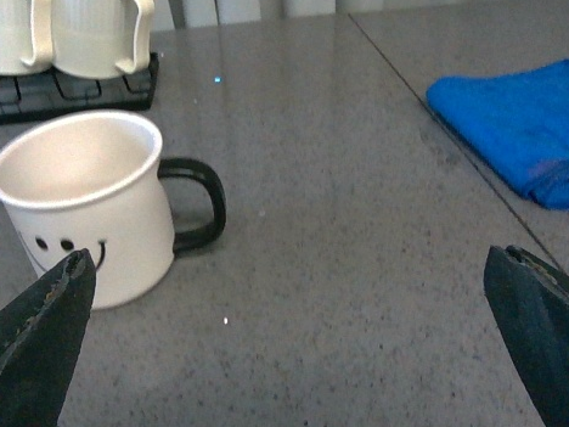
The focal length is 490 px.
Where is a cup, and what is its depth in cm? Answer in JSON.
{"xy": [91, 212], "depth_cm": 24.2}
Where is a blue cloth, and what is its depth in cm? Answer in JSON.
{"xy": [545, 125], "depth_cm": 38.9}
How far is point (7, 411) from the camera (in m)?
0.069
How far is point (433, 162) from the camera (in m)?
0.389
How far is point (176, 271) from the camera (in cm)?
30.9
